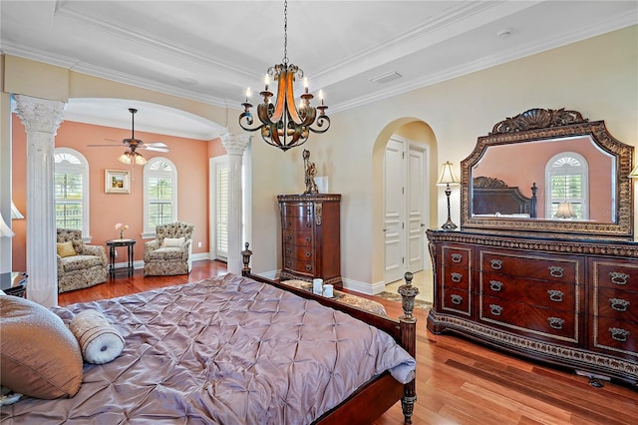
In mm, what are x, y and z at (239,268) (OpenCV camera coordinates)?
(-1282, 911, 4988)

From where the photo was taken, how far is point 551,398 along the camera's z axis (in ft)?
7.05

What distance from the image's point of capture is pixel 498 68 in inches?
127

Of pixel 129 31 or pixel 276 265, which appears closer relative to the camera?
pixel 129 31

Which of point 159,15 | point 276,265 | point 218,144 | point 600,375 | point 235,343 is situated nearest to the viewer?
point 235,343

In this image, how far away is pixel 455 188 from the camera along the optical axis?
11.6ft

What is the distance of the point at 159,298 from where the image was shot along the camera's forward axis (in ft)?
7.73

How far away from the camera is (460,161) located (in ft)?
11.5

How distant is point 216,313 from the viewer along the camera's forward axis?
80.4 inches

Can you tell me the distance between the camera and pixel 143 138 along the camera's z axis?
6414 millimetres

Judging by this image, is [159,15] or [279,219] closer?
[159,15]

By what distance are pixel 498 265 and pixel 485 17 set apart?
2.19 meters

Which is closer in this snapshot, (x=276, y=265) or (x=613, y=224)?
(x=613, y=224)

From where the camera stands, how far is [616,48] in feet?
8.54

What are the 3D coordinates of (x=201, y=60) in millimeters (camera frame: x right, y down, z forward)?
(-1410, -1830, 3711)

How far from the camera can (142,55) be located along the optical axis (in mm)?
3340

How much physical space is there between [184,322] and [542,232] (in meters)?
3.11

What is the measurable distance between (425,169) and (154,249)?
17.8 feet

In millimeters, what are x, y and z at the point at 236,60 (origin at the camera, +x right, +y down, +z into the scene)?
(-1012, -1870, 3793)

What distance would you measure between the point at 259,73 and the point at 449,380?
4.05 meters

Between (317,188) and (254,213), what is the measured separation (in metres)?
1.14

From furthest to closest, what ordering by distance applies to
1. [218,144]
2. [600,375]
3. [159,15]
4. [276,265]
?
[218,144] > [276,265] > [159,15] > [600,375]

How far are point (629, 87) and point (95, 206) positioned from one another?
7596mm
